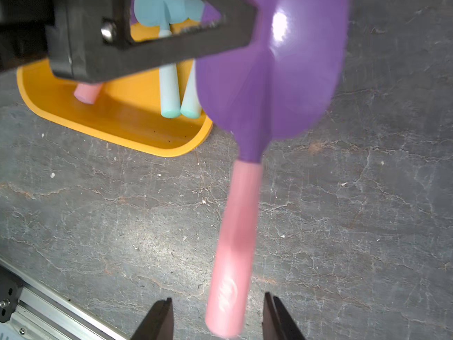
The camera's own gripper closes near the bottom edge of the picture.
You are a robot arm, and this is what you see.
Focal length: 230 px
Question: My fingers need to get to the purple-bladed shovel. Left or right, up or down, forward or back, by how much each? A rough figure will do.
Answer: 3 centimetres right; 8 centimetres up; 7 centimetres forward

